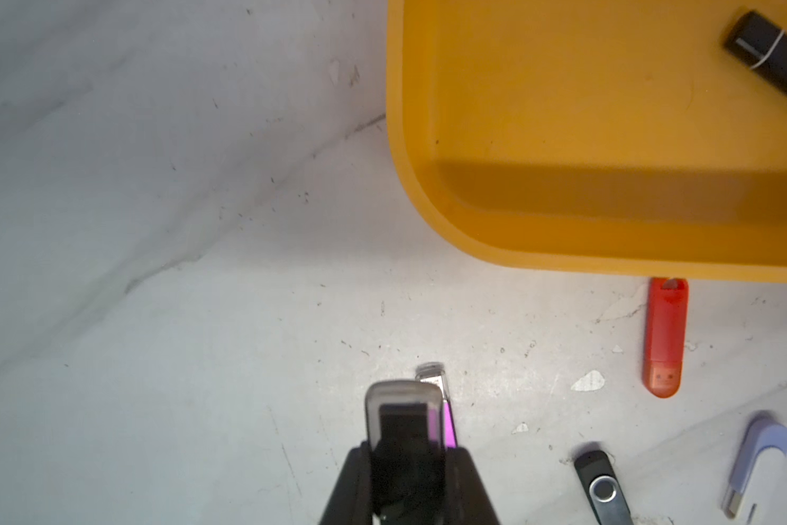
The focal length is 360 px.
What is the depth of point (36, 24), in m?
0.183
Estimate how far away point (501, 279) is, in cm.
19.3
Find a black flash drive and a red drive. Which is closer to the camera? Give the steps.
Black flash drive: at (759, 42), depth ≈ 16.3 cm
Red drive: at (668, 289), depth ≈ 18.7 cm
Comparison: 16.3 < 18.7
Closer to the camera: black flash drive
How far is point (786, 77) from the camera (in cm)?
16.6
